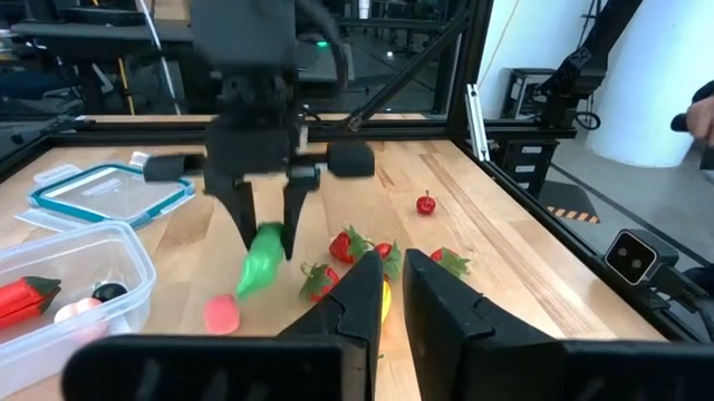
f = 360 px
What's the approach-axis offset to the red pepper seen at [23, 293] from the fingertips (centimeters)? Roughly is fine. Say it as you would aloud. Fifteen centimetres.
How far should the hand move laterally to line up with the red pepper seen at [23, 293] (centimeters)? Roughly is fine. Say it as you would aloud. Left: twenty-eight centimetres.
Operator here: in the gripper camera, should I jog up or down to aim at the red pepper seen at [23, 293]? Down.
